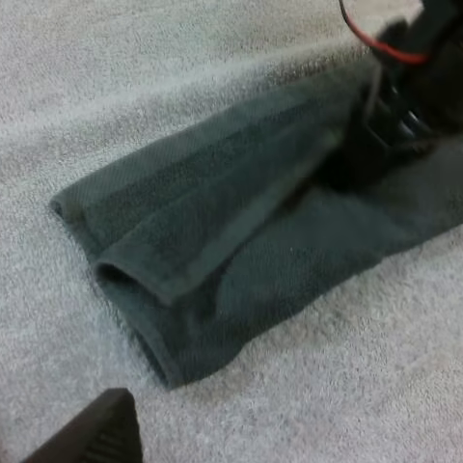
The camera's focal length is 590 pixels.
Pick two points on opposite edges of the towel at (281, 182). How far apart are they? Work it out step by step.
Real size ~ 12.6 cm
Endpoints: (235, 105), (341, 281)
Size in pixels = sqrt((341 - 235)**2 + (281 - 105)**2) = 205 px
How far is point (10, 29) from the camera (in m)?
0.340
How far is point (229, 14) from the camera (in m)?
0.388
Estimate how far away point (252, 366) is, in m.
0.311
